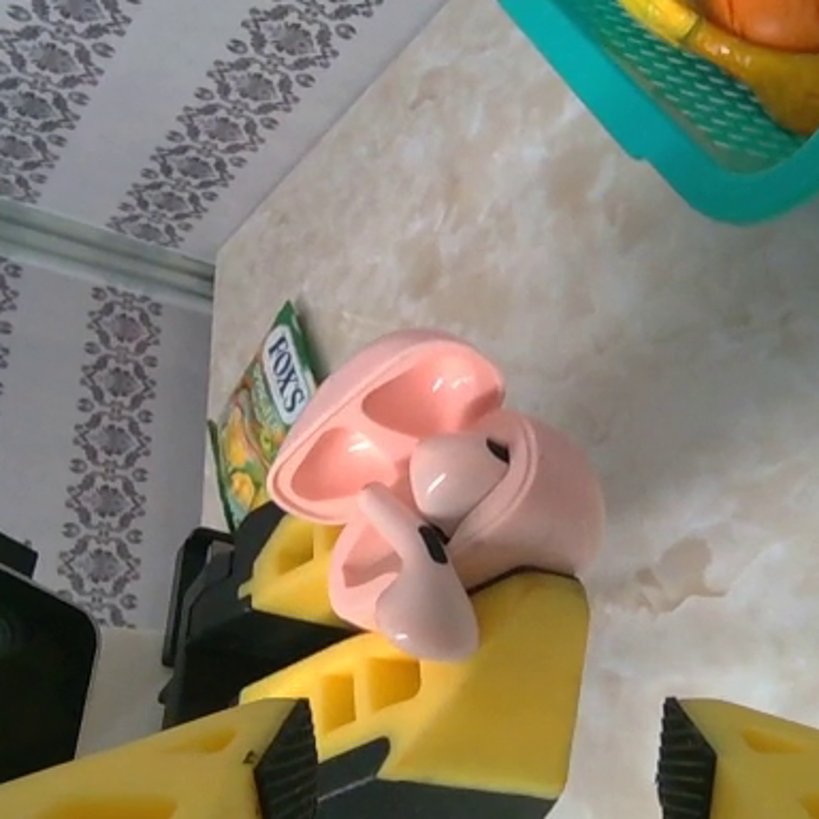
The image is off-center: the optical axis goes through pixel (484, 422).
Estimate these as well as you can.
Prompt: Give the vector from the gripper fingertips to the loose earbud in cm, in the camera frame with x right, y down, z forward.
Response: (-1.1, -1.2, 2.4)

